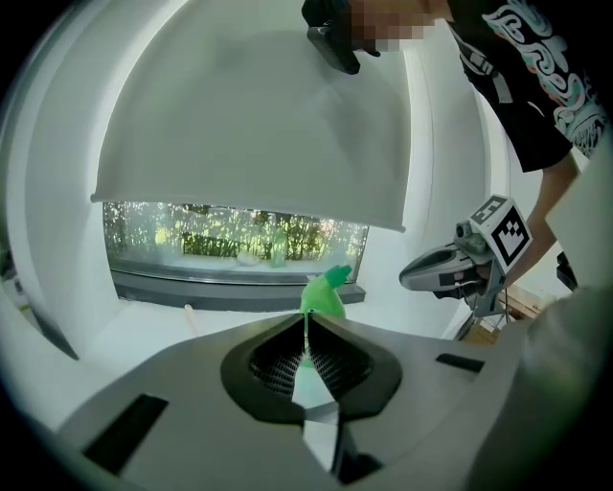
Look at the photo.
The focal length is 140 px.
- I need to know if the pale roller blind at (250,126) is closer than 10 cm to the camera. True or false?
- False.
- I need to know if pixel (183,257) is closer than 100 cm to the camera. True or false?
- True.
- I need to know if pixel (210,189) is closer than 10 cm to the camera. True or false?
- False.
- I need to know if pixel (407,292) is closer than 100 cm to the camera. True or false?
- True.
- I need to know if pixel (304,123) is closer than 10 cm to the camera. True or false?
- False.
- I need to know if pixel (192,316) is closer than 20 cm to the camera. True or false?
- False.
